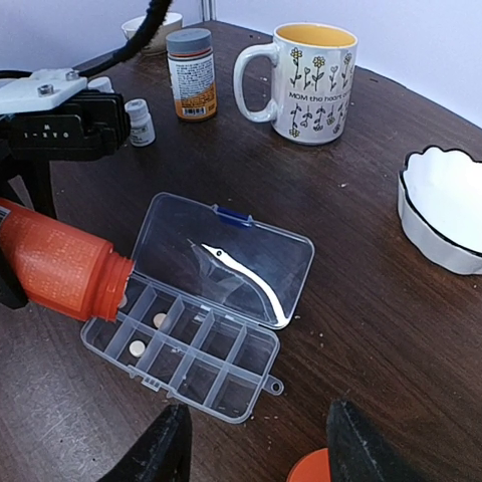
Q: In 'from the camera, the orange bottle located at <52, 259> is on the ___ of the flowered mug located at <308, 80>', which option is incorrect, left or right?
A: right
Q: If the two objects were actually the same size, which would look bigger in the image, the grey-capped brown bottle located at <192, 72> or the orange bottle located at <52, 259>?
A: the orange bottle
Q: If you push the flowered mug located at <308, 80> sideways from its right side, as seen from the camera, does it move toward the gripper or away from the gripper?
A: toward the gripper
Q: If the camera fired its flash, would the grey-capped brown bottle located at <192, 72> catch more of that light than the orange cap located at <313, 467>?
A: no
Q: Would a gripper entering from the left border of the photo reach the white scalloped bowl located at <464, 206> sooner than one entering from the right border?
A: no
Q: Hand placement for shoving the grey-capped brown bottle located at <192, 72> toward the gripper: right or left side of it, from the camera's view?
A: left
